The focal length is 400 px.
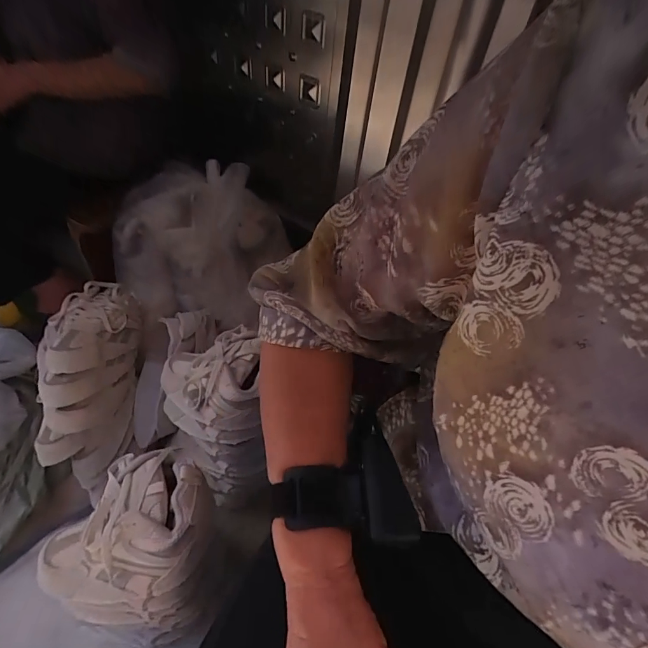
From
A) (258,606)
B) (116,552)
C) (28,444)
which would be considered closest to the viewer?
(258,606)

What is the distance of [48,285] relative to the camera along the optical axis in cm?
91.9

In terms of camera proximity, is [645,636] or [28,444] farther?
[28,444]

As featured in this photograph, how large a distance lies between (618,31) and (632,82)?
1.7cm

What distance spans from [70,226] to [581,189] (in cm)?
95.9

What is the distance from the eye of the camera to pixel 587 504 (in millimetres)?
180

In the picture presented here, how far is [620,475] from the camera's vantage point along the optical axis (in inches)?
6.65

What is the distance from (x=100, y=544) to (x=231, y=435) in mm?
180

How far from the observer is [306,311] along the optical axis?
0.267 meters

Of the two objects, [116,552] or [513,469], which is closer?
[513,469]

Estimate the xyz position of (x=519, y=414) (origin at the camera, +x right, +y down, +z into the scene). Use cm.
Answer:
(9.4, 4.4, 19.3)

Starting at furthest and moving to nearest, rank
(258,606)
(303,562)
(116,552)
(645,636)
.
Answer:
(116,552) → (258,606) → (303,562) → (645,636)

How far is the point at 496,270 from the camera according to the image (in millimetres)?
170

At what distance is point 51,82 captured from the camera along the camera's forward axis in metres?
0.771

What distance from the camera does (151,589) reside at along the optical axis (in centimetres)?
41.7

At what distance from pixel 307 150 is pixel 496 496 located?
2.658ft

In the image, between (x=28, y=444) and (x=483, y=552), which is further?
(x=28, y=444)

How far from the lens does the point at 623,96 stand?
0.136 meters

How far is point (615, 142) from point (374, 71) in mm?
433

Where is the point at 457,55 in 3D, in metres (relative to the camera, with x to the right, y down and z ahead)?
(0.148, -0.298, 0.446)

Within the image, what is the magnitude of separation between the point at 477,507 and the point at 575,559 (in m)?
0.048

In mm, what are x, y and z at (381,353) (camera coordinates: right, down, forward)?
(41, 21, 286)

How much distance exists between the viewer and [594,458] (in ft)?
0.566
